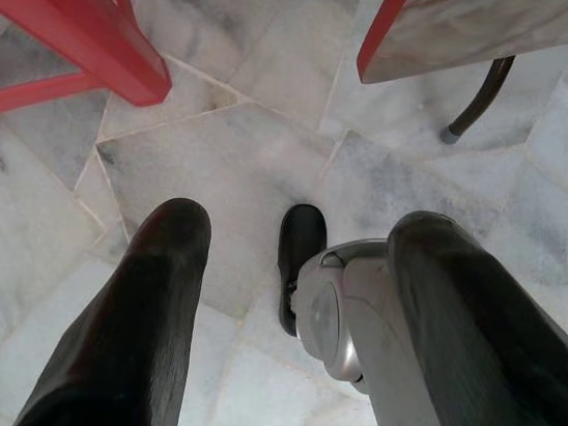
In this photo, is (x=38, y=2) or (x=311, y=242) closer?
(x=38, y=2)

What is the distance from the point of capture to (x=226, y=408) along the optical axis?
0.658 m

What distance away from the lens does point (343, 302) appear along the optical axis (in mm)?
262

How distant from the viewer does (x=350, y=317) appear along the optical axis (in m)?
0.242

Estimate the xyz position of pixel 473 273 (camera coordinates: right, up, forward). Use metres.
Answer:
(0.033, -0.010, 0.074)

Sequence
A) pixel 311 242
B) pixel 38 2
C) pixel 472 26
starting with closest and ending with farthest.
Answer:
pixel 472 26
pixel 38 2
pixel 311 242

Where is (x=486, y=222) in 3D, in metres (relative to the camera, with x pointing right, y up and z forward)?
(0.317, -0.015, 0.671)

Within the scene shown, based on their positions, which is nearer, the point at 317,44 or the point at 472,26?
the point at 472,26

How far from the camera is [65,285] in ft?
2.103

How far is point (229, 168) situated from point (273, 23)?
0.230 m

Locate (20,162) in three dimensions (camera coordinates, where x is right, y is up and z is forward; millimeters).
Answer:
(-405, 78, 629)

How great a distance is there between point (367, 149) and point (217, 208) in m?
0.248

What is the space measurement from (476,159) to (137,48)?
0.518 metres

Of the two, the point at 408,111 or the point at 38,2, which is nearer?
the point at 38,2

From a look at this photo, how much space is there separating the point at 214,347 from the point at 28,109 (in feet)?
1.519

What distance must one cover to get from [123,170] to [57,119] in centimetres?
12.7

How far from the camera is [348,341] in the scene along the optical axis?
0.833 feet

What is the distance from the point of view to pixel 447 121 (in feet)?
2.157

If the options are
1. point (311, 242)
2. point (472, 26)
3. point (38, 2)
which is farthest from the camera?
point (311, 242)

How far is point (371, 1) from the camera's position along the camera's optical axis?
642 millimetres

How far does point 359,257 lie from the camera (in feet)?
0.897

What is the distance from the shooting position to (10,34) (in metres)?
0.619

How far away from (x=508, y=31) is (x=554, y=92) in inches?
17.90
